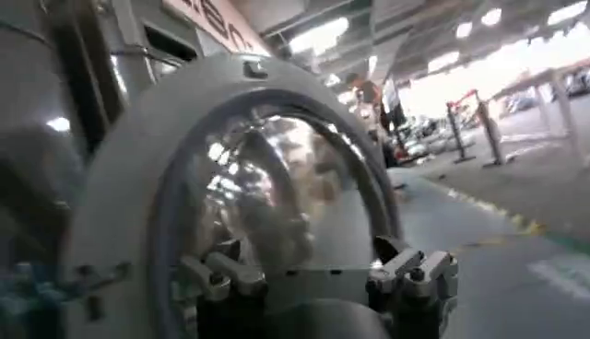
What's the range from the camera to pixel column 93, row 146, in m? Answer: 0.366
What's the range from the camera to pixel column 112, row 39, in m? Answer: 0.415
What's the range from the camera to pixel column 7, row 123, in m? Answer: 0.250
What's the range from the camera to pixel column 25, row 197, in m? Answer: 0.246
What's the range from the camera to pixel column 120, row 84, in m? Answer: 0.409
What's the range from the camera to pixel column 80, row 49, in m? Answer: 0.399
